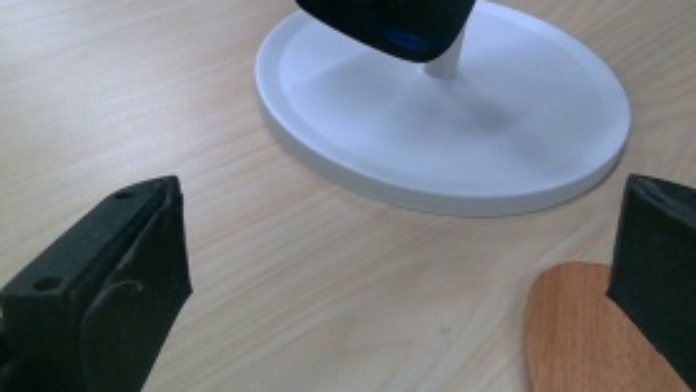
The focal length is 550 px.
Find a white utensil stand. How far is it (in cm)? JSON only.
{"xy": [483, 134], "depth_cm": 27.1}
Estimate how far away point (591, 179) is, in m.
0.255
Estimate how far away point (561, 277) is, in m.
0.208
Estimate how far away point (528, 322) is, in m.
0.193
